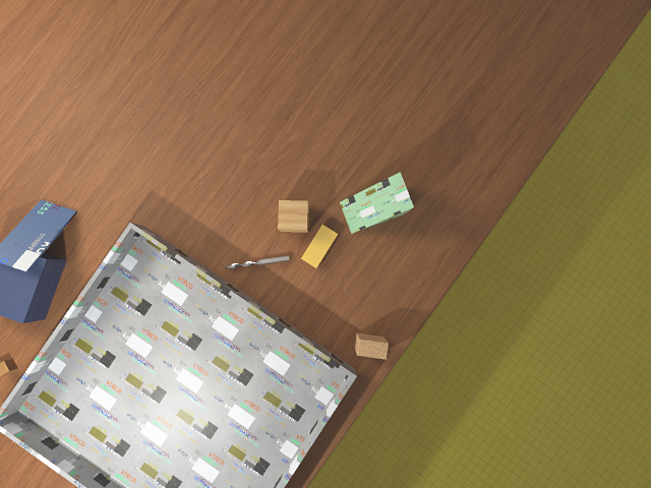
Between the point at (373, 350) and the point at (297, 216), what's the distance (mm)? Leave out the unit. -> 227
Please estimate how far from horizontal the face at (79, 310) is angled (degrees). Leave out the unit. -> 88
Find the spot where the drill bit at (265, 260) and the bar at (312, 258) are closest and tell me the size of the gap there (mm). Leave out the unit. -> 18
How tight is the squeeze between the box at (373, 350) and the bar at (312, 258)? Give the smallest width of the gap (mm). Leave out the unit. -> 120
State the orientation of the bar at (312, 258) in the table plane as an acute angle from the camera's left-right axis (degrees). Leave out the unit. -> 58
